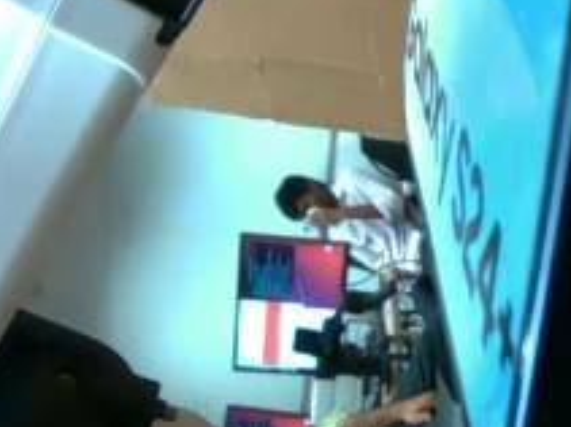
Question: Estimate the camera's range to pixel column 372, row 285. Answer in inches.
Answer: 147.0 in.

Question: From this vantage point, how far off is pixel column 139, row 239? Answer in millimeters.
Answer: 4291 mm, roughly.

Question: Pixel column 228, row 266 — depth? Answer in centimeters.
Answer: Maybe 424.1 cm.

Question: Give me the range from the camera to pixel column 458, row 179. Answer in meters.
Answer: Somewhere near 0.067 m.

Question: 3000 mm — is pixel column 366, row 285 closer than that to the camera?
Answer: No.

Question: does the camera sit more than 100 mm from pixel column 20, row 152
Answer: Yes.

